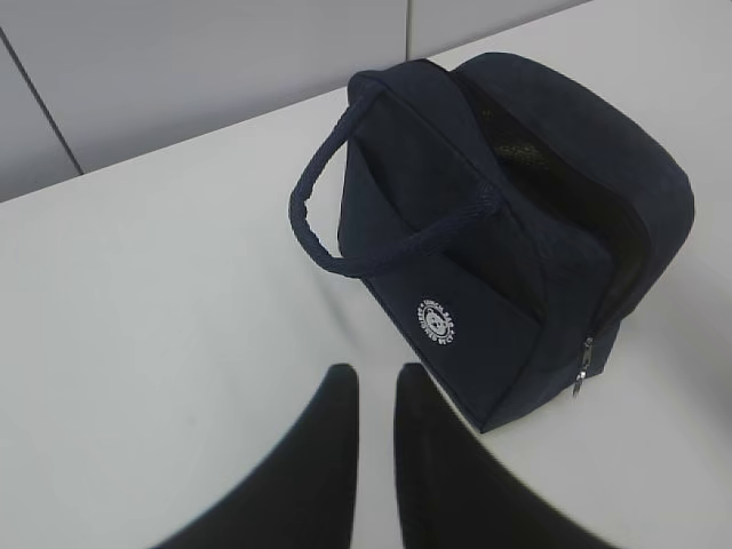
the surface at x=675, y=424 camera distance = 41.6 cm
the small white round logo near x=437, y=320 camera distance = 37.5 cm
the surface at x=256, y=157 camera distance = 59.7 cm
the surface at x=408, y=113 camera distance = 31.9 cm
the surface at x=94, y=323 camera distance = 47.8 cm
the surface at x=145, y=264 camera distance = 51.4 cm
